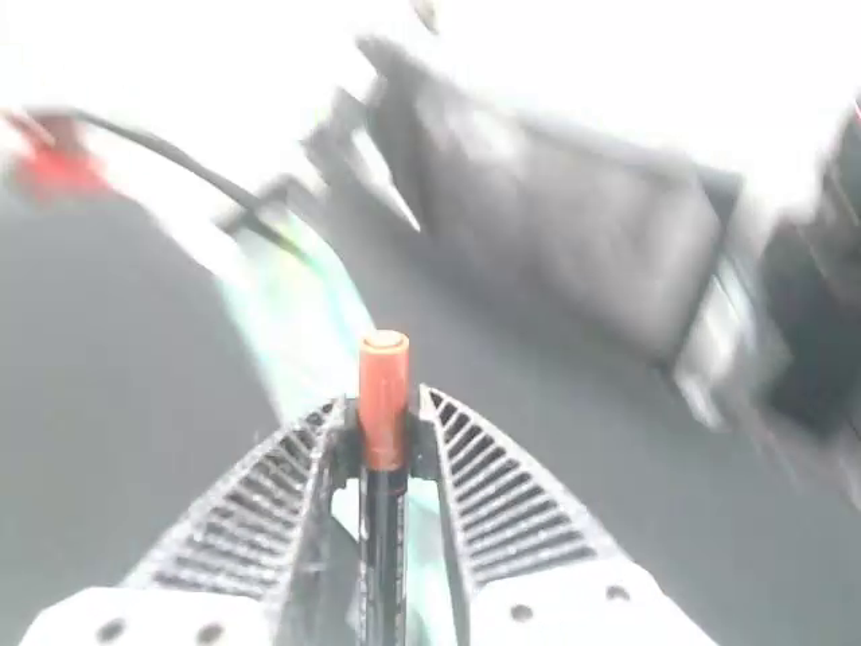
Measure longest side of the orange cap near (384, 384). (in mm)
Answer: It comes to about 29 mm.
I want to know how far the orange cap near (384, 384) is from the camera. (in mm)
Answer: 124 mm, roughly.
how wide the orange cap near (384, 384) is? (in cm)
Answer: Roughly 1.0 cm.
